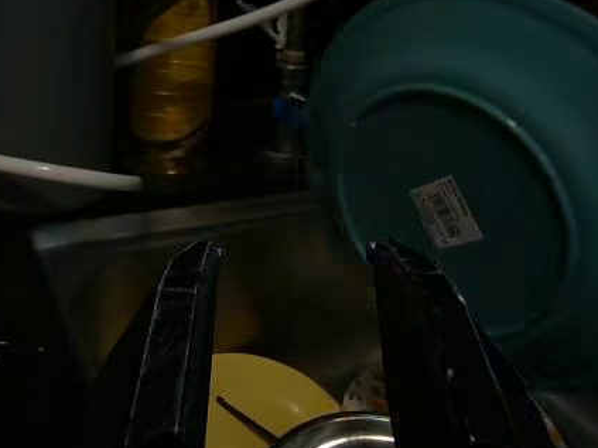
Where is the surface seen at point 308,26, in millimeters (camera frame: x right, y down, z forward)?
(9, -175, 501)

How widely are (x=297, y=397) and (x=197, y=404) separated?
1.432ft

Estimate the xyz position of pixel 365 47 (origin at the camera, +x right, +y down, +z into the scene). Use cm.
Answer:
(3.1, -8.4, 27.1)

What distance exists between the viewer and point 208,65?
474 mm

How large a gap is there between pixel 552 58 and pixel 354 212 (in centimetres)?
11.1

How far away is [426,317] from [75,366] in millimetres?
229

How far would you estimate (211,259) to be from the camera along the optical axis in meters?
0.10

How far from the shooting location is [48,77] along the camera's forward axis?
356mm

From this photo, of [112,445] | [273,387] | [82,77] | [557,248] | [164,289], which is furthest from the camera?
[273,387]

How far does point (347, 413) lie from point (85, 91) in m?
0.27

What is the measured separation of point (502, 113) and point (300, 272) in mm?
329

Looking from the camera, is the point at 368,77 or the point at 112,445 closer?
the point at 112,445

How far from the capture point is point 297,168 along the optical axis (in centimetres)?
53.4

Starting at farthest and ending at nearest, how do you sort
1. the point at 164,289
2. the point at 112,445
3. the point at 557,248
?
the point at 557,248, the point at 164,289, the point at 112,445

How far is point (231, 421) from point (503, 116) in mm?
340

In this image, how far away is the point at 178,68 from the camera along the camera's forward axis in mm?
463

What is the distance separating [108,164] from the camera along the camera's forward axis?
1.384ft

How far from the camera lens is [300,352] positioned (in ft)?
1.82

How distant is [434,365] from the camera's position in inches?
3.03

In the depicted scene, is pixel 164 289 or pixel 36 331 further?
pixel 36 331

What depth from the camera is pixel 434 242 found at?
261mm

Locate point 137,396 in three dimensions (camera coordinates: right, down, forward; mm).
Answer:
(-20, 21, 69)

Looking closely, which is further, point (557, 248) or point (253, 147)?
point (253, 147)
